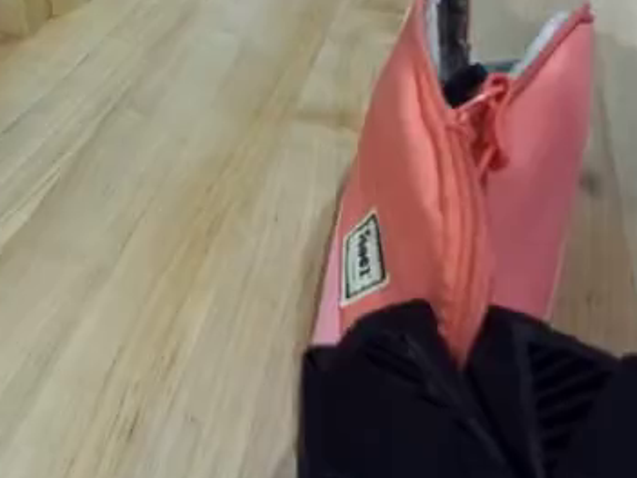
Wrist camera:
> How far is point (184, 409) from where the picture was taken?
Somewhere near 0.234 m.
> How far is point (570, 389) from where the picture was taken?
Somewhere near 0.134 m.
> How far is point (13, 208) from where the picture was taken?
Somewhere near 0.288 m.
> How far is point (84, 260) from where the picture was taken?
Somewhere near 0.274 m.
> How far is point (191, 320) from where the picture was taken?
Somewhere near 0.262 m.
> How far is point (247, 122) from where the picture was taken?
Somewhere near 0.358 m.
